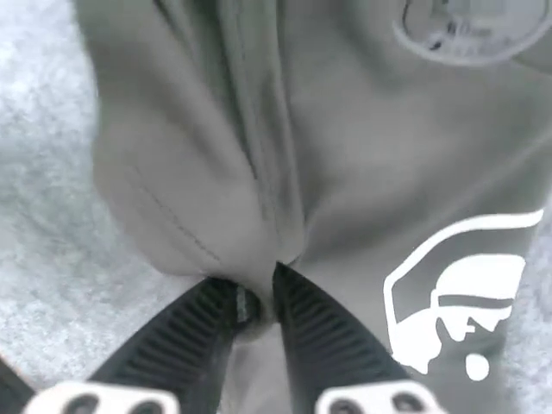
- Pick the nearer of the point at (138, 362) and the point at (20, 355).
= point at (138, 362)
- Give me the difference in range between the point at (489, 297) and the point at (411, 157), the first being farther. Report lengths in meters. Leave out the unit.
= 0.027
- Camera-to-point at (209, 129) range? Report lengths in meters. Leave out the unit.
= 0.126
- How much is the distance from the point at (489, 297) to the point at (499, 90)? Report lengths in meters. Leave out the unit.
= 0.086
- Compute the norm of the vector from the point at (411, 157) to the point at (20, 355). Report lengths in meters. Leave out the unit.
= 0.222
